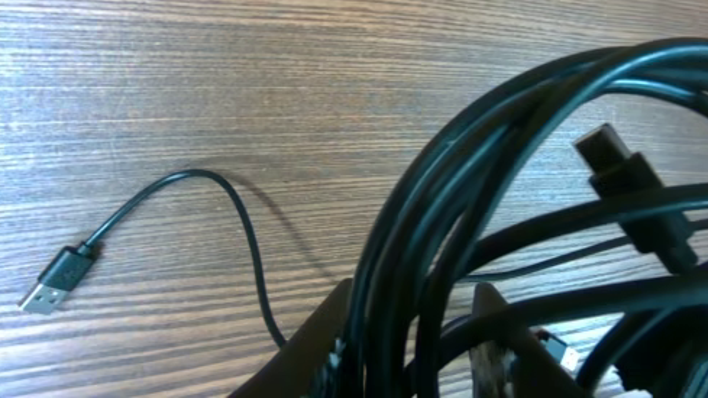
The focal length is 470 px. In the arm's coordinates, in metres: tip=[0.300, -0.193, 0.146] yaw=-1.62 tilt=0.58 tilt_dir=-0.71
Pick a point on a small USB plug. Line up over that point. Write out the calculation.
Small USB plug: pixel (60, 280)
Spot straight below the gripper: (417, 304)
Error right in the image ≈ -0.105 m
Error up in the image ≈ -0.029 m, ignoring height (the point only appears above the landing spot because of the viewpoint)
Image right, in the arm's axes = (cos(yaw), sin(yaw)) = (cos(-1.62), sin(-1.62)) = (-0.049, -0.999)
Image up, in the arm's axes = (-sin(yaw), cos(yaw)) = (0.999, -0.049)
Move = error right × image right + error up × image up = -0.105 × (-0.049, -0.999) + (-0.029) × (0.999, -0.049) = (-0.024, 0.106) m
Goal = tip + move = (0.300, -0.193) + (-0.024, 0.106) = (0.276, -0.087) m
Length of the move = √((-0.024)² + 0.106²) = 0.109 m
Lined up already (within 0.02 m)? 0.109 ≥ 0.02, so no
